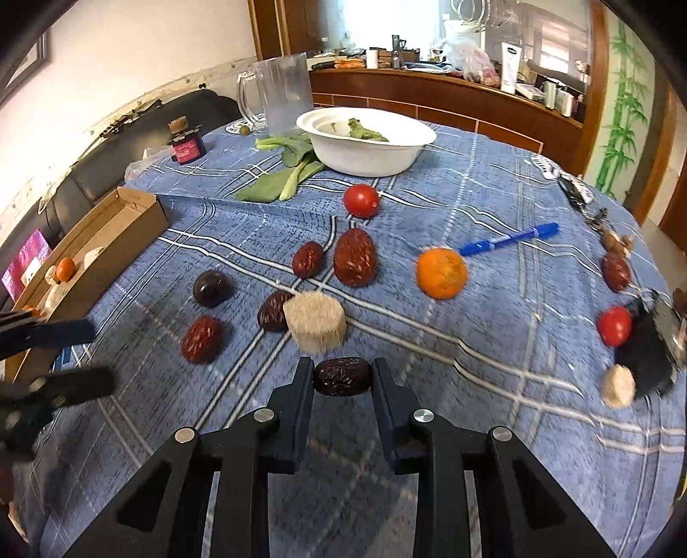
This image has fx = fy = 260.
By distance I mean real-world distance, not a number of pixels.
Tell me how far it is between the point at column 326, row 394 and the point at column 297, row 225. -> 144 millimetres
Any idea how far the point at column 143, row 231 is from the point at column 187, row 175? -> 177 millimetres
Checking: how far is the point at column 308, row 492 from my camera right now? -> 98 millimetres
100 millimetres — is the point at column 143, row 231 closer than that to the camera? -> No
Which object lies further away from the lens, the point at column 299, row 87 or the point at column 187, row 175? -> The point at column 187, row 175
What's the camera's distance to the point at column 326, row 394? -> 113 millimetres
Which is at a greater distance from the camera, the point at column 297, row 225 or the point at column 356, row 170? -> The point at column 356, row 170
